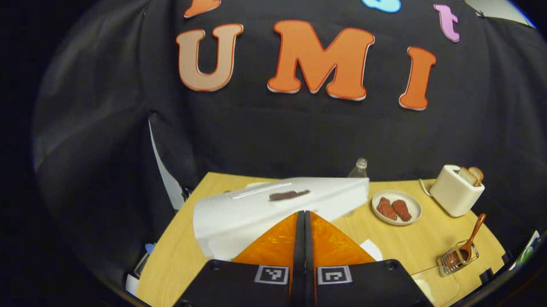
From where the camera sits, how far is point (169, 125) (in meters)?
0.837

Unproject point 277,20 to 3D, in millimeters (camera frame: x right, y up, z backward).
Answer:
(-8, 518, -466)

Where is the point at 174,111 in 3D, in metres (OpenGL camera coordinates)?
(-0.502, 0.224, -0.793)

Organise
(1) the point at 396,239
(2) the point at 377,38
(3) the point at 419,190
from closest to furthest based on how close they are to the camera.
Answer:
(1) the point at 396,239, (2) the point at 377,38, (3) the point at 419,190

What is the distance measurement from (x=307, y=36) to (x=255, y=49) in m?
0.189

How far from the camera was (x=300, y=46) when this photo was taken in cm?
50.4

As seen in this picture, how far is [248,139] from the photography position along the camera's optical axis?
73.1 centimetres

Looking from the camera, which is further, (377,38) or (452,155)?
(452,155)

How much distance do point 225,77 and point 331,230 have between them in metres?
0.668

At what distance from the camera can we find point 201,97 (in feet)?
2.221

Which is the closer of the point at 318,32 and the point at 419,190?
the point at 318,32

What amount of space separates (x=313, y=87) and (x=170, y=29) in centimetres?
73.8

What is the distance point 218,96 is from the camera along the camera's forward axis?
65.8 centimetres

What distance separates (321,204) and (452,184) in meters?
0.639

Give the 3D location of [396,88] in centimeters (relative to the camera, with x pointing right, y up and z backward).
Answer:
(44.8, 27.4, -52.0)

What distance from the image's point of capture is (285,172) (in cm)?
78.6

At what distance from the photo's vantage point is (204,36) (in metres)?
0.532

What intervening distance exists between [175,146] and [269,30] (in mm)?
791

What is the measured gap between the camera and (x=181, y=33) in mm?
534

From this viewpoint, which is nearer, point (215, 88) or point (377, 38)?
point (377, 38)

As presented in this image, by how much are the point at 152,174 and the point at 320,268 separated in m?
1.041

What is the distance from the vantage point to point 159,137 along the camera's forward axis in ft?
2.747

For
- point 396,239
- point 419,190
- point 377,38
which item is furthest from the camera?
point 419,190
